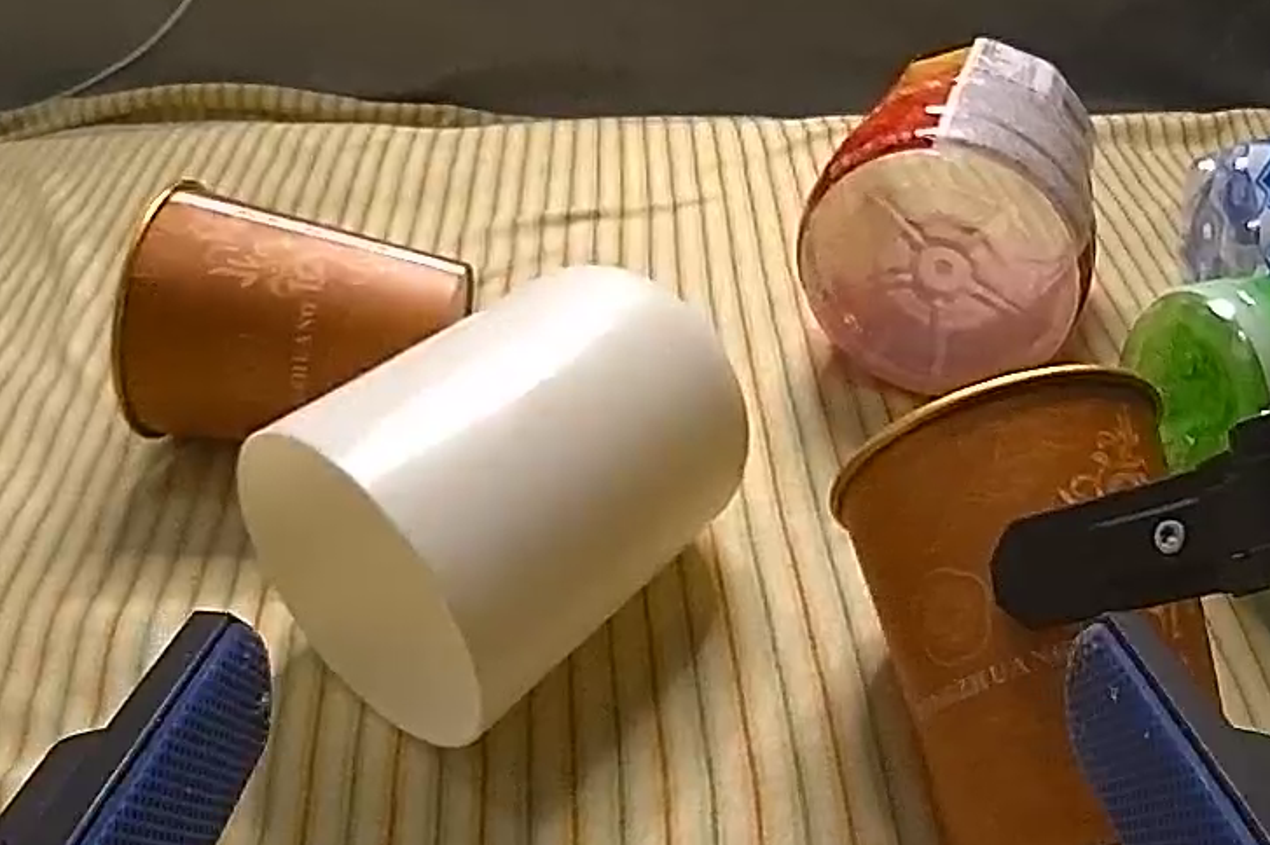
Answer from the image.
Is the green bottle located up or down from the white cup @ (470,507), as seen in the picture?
Up.
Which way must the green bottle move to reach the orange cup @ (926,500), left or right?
Left.
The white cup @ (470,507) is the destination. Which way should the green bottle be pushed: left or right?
Left.
